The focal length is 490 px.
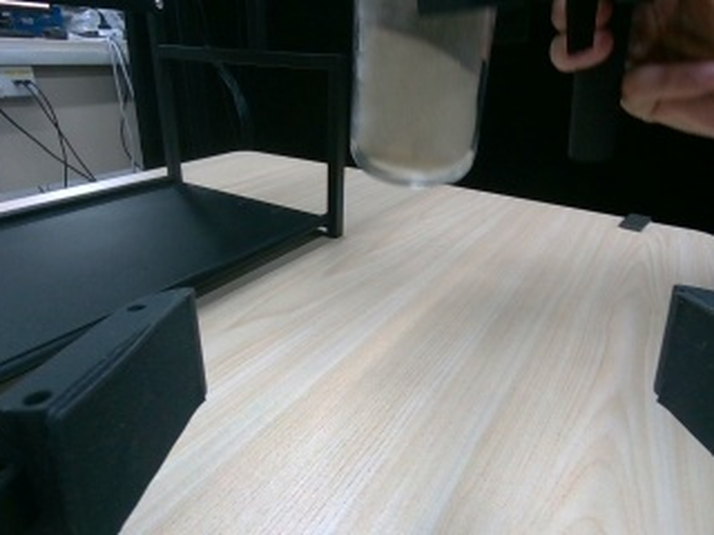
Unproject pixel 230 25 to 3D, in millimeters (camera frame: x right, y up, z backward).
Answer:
(-324, 627, -1276)

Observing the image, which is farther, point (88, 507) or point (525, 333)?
point (525, 333)

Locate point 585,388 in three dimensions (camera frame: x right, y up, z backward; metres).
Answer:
(0.108, -0.058, -0.222)

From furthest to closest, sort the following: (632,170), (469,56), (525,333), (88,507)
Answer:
(632,170), (525,333), (469,56), (88,507)

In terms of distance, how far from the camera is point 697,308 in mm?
80

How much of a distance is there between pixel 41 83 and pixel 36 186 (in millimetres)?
301

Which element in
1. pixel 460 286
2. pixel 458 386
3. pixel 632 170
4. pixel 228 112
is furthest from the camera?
pixel 228 112

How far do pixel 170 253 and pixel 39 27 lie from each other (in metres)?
1.821

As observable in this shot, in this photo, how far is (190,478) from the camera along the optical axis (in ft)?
0.580

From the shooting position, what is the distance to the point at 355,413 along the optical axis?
20.7cm

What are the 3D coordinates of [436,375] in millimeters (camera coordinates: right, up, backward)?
(38, -52, -231)

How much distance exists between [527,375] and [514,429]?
40 millimetres

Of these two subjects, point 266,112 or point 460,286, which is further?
point 266,112

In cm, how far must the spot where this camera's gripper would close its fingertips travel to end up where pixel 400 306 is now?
18.1

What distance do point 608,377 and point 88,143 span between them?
175.3cm

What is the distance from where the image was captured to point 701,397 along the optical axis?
7.8cm

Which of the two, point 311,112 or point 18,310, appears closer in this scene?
point 18,310

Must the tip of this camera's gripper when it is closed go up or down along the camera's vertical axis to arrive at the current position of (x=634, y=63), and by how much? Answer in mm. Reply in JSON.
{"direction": "up", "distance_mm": 124}

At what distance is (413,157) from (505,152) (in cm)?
94.4

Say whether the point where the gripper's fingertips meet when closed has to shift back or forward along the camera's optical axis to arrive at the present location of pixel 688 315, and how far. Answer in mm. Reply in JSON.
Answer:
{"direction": "back", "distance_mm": 31}

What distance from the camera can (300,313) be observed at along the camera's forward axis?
28.4 centimetres

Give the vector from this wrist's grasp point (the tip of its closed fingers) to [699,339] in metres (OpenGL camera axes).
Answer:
(0.041, -0.005, 0.034)

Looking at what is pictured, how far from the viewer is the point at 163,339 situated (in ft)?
0.270

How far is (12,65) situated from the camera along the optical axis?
138.3 centimetres

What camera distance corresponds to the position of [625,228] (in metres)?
0.432

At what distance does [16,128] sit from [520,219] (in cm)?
154.0

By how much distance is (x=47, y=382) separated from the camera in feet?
0.212
